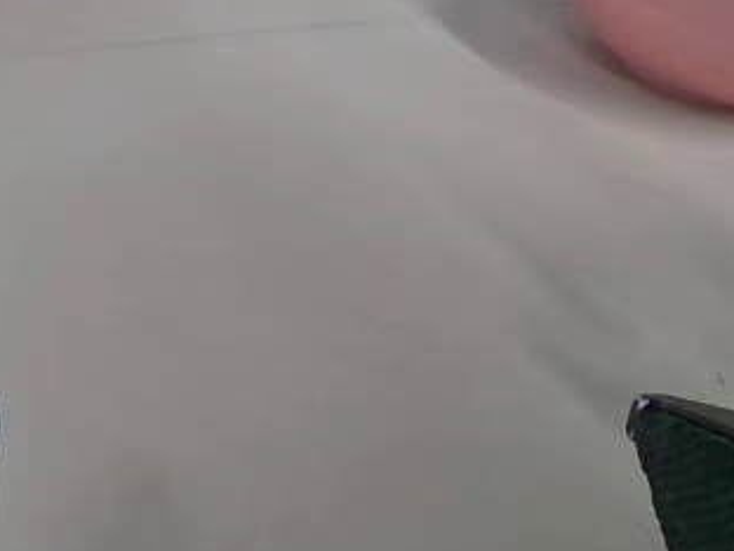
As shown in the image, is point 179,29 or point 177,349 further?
point 179,29

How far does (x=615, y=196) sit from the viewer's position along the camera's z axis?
270mm

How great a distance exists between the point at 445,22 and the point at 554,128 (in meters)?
0.069

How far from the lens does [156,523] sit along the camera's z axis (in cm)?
14.3

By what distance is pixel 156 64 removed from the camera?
267mm

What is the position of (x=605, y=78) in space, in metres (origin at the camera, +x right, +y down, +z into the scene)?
(0.078, -0.065, 0.332)

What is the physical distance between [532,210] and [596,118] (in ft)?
0.222

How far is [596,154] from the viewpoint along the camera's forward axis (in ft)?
0.940

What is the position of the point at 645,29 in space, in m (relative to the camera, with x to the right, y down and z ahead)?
(0.087, -0.077, 0.319)

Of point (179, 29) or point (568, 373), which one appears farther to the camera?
point (179, 29)

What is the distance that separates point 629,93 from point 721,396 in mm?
145

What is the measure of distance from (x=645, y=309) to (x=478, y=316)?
45 mm

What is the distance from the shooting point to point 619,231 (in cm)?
25.5

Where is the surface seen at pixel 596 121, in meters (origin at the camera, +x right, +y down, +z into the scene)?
(0.069, -0.047, 0.304)

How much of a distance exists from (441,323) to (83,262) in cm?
7.7

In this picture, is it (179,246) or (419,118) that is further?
(419,118)

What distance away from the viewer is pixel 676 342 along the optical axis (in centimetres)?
22.2

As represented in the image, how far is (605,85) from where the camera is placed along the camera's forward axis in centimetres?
32.7

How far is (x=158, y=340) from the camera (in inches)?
6.99

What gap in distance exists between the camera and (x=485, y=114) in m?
0.291

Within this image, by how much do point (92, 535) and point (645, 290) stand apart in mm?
150
